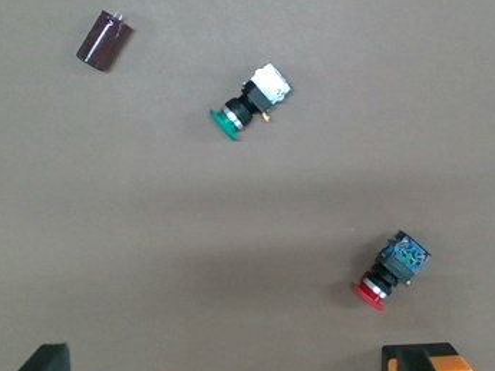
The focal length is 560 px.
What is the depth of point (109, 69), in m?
0.55
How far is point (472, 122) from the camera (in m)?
0.57
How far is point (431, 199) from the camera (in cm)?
57.4
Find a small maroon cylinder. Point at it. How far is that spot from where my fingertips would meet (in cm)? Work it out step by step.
Where the fingertips would meet: pixel (238, 360), depth ≈ 16.4 cm
Small maroon cylinder: pixel (109, 33), depth ≈ 52.0 cm
Ahead = object depth - fingertip depth = 52.0 - 16.4 = 35.6 cm
Right of the fingertips ≈ -14.4 cm
Down from the fingertips ≈ -17.7 cm
Distance = √(ahead² + right² + down²) = √(35.6² + (-14.4)² + (-17.7)²) = 42.3 cm
